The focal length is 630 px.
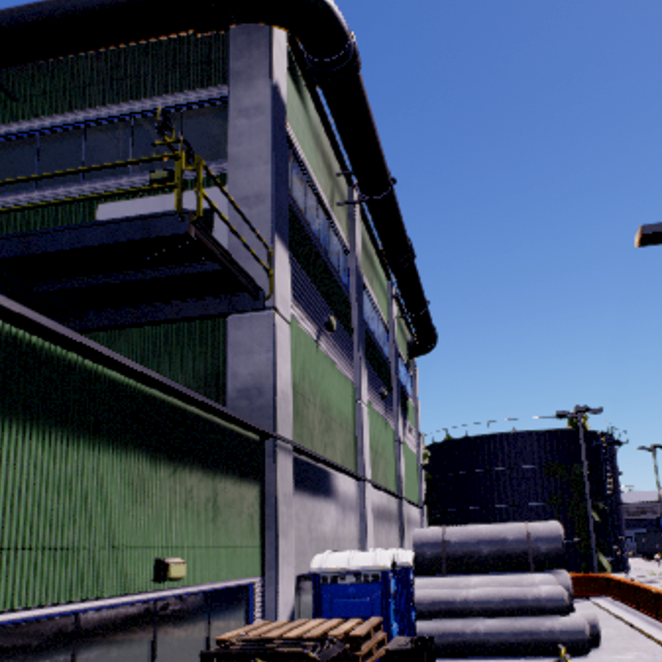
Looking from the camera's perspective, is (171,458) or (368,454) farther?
(368,454)

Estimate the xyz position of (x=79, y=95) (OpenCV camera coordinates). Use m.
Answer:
(-5.54, -5.11, 15.50)

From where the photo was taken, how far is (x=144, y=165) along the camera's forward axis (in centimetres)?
1460

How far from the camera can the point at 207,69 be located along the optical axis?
14820mm

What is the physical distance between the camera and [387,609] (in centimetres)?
1086

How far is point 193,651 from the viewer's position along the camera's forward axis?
26.8 ft

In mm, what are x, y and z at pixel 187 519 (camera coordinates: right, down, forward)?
(-1900, 2554, 8294)

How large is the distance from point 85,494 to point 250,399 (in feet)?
18.2

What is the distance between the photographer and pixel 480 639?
15.7 metres

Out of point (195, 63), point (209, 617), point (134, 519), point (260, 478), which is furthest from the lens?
point (195, 63)

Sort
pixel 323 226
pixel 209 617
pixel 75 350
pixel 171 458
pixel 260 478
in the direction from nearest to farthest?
1. pixel 75 350
2. pixel 171 458
3. pixel 209 617
4. pixel 260 478
5. pixel 323 226

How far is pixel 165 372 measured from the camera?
12699 millimetres

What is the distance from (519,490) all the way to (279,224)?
4283 cm

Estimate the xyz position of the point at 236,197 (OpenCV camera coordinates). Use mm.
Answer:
(-1829, -2565, 13326)

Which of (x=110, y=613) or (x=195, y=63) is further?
(x=195, y=63)

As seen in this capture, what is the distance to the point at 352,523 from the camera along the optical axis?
1743 centimetres

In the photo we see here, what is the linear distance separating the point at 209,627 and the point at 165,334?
6.16 m

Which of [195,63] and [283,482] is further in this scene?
[195,63]

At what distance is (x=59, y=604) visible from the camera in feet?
18.9

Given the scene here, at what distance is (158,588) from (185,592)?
812 mm

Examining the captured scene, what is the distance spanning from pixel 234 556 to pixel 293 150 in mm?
10210

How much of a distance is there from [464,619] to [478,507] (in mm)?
36057

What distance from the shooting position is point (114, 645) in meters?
6.61
